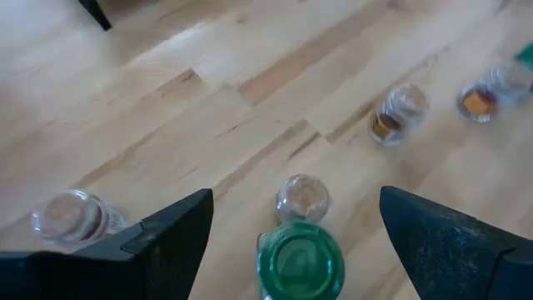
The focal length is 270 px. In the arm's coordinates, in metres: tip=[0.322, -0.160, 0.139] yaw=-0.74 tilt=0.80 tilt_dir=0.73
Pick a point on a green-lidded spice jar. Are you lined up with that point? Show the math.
Green-lidded spice jar: pixel (299, 258)
Spot straight below the gripper: (278, 220)
Gap right in the picture ≈ 0.010 m
Gap up in the picture ≈ -0.020 m
Picture right, in the arm's axes = (cos(yaw), sin(yaw)) = (cos(-0.74), sin(-0.74)) = (0.738, -0.674)
Picture up, in the arm's axes = (-sin(yaw), cos(yaw)) = (0.674, 0.738)
Move = gap right * picture right + gap up * picture up = 0.010 * (0.738, -0.674) + (-0.020) * (0.674, 0.738) = (-0.006, -0.022) m
Goal = tip + move = (0.322, -0.160) + (-0.006, -0.022) = (0.316, -0.182) m
Distance to move = sqrt((-0.006)^2 + (-0.022)^2) = 0.023 m
Lined up (within 0.02 m)? 0.023 >= 0.02, so no
